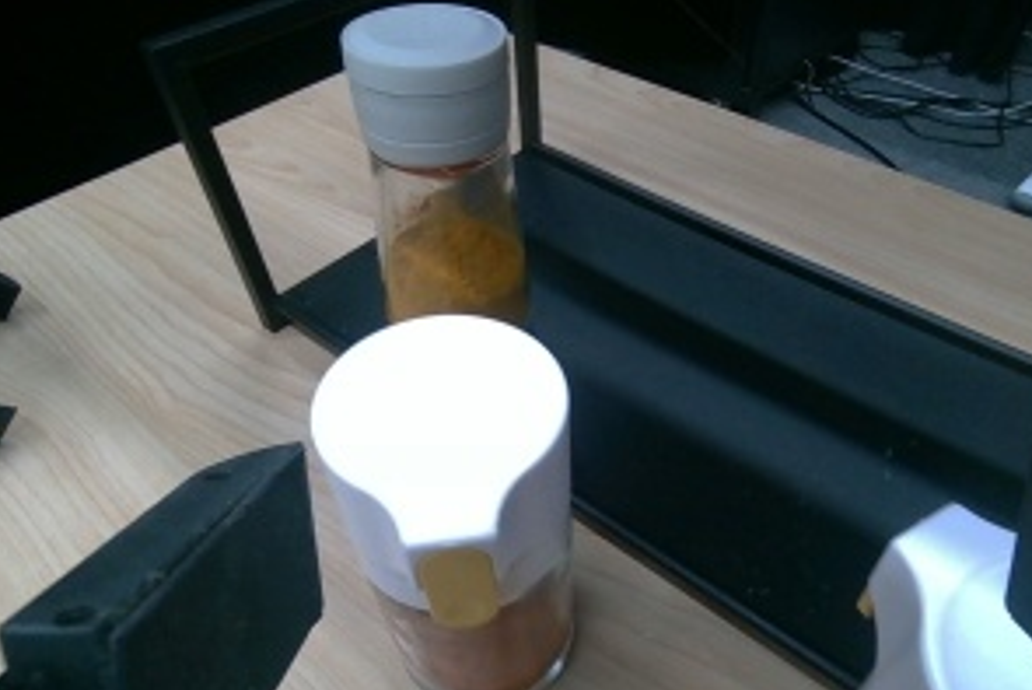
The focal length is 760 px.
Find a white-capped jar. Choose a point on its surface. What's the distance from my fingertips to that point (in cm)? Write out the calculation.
Where the fingertips would meet: at (646, 461), depth: about 11.2 cm
White-capped jar: at (425, 54), depth: about 24.7 cm
Ahead = object depth - fingertip depth = 24.7 - 11.2 = 13.5 cm
Right of the fingertips: about -6.1 cm
Down from the fingertips: about -12.5 cm
Total distance = sqrt(ahead^2 + right^2 + down^2) = sqrt(13.5^2 + (-6.1)^2 + (-12.5)^2) = 19.4 cm
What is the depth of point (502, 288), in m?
0.320
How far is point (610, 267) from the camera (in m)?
0.398
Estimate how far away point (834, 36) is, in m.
1.887
